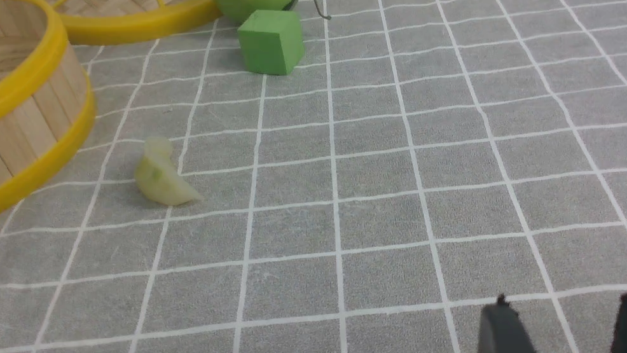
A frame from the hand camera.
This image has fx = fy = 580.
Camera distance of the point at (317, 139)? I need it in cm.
36.8 cm
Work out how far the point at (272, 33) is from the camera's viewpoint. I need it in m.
0.416 m
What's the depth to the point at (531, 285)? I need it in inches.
10.3 in
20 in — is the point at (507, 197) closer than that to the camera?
yep
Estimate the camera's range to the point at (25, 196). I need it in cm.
36.4 cm
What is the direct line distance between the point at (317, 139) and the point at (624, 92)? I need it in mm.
195 mm
